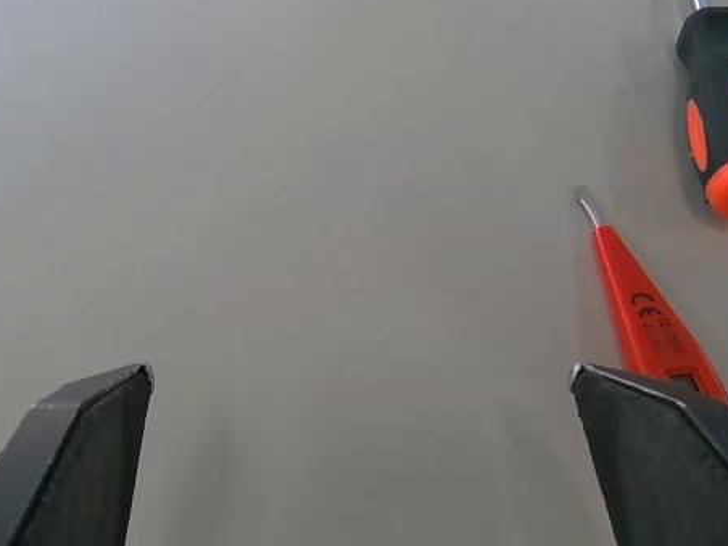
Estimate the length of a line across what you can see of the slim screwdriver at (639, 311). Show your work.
Real span ~ 1.4 cm
Opposite edges: (615, 330), (663, 295)
Span in pixels = sqrt((663 - 615)**2 + (330 - 295)**2) = 59 px
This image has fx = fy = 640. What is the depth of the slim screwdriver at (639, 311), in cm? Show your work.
Distance = focal length * real span / span in pixels = 640 * 1.4 / 59 = 15.2 cm
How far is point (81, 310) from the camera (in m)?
0.17
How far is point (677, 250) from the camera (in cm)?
15.5
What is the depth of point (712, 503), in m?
0.07
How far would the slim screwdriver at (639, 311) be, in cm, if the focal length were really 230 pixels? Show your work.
Distance = focal length * real span / span in pixels = 230 * 1.4 / 59 = 5.5 cm
